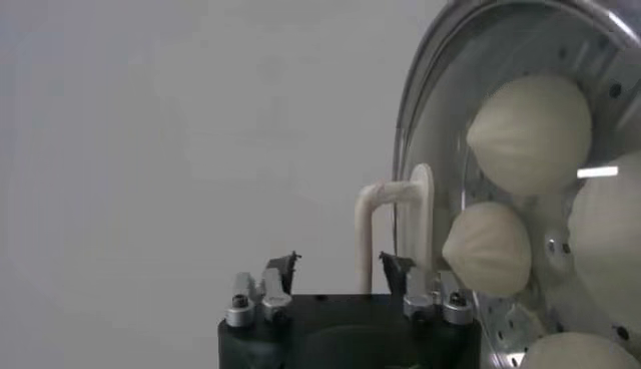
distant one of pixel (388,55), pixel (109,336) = pixel (388,55)
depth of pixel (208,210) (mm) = 543
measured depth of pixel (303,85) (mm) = 588
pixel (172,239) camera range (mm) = 526
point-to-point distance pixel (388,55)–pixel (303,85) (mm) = 164
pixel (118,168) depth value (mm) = 531
